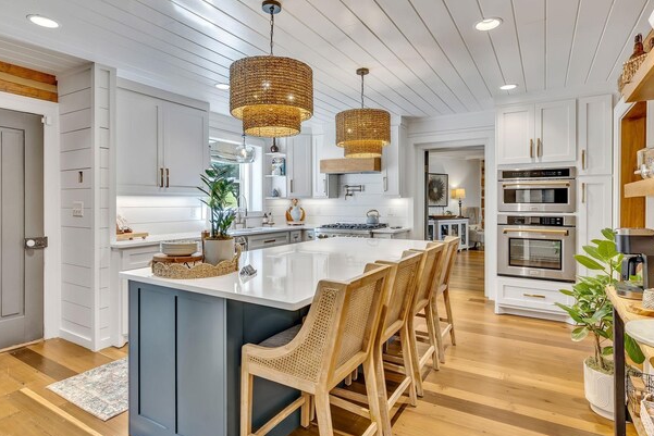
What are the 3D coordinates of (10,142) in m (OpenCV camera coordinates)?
(-2.74, -0.65, 3.25)

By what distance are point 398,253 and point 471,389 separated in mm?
1032

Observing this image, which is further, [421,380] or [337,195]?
[337,195]

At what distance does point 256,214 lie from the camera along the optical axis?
18.6 feet

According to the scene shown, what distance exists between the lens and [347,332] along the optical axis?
158cm

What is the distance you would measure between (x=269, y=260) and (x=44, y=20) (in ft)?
6.91

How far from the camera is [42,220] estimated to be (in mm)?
3469

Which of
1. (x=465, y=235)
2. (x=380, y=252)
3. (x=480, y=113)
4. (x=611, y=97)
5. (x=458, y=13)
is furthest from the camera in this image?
(x=465, y=235)

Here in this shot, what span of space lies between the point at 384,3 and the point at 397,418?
95.8 inches

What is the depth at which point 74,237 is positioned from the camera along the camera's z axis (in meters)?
3.42

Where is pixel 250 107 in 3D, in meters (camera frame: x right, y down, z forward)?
(-0.44, -0.64, 2.14)

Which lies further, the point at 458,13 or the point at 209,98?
the point at 209,98

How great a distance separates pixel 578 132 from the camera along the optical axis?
12.7 ft

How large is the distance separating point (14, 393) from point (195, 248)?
69.9 inches

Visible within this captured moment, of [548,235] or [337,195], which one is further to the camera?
[337,195]

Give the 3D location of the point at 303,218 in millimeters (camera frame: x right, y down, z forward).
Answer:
(-381, -2, 5981)

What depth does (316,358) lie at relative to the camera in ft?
4.87

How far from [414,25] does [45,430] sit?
10.8ft

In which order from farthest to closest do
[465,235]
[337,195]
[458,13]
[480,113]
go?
[465,235]
[337,195]
[480,113]
[458,13]

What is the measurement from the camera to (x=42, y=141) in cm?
345

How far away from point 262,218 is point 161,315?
3909 millimetres

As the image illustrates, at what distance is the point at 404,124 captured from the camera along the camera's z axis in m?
5.21

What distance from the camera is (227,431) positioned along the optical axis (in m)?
1.69
